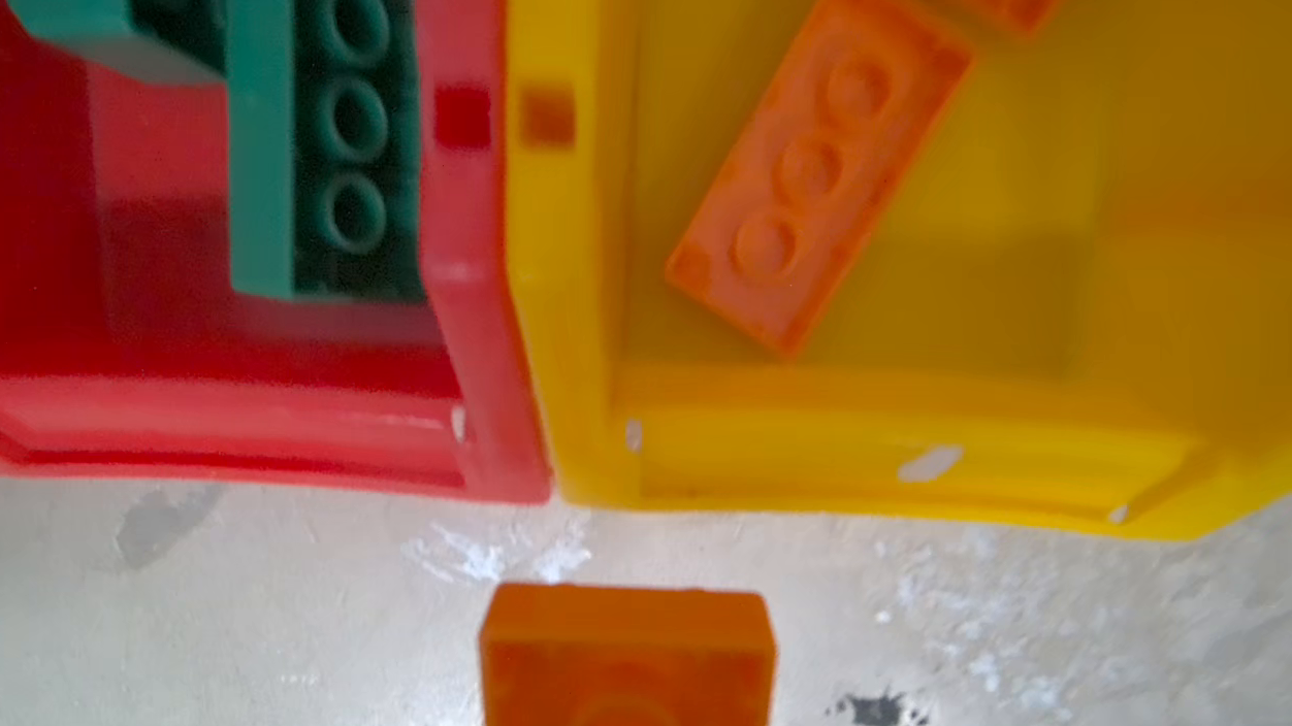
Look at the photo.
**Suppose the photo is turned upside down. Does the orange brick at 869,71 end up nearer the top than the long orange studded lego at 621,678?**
no

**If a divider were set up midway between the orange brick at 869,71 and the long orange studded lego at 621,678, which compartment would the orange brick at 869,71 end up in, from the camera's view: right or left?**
right

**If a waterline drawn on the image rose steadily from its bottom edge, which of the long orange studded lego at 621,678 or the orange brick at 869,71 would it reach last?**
the orange brick

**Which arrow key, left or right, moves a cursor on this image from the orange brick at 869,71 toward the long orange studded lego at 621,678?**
left

